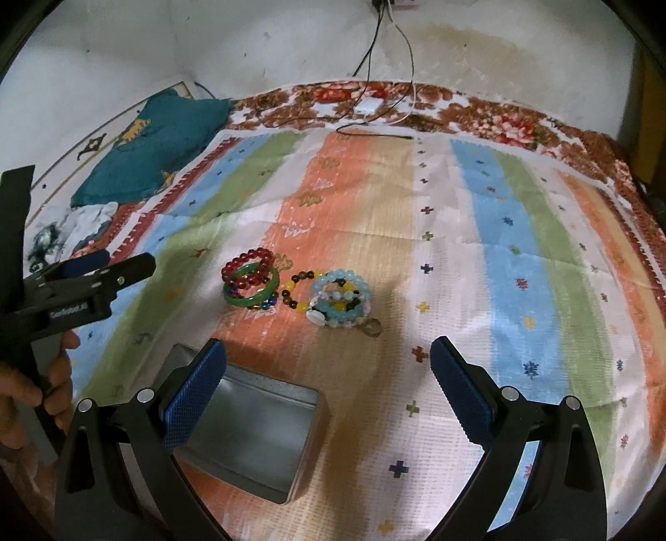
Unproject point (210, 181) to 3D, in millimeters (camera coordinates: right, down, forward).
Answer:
(-283, -212, 522)

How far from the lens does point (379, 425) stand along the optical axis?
193 mm

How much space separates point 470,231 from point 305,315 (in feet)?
0.86

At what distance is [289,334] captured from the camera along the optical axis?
0.875ft

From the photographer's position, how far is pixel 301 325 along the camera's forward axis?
27.4 centimetres

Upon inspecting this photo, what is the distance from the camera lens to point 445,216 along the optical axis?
1.177 feet

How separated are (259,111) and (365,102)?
0.38 m

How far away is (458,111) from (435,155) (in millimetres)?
346

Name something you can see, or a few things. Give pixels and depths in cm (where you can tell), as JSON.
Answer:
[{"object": "metal tin", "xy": [254, 436], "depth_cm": 19.5}, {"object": "small ring", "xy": [373, 327]}]

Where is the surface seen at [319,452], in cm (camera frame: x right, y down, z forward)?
(-1.1, 15.1, 17.7)

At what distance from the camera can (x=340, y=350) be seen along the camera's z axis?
0.25 meters

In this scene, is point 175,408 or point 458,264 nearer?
point 175,408

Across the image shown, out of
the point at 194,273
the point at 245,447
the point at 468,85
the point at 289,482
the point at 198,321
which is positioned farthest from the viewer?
the point at 468,85

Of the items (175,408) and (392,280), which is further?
(392,280)

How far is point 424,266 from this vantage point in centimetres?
30.6

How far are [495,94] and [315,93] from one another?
70.1 centimetres

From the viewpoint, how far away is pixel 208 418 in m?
0.20

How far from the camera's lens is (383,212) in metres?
0.38
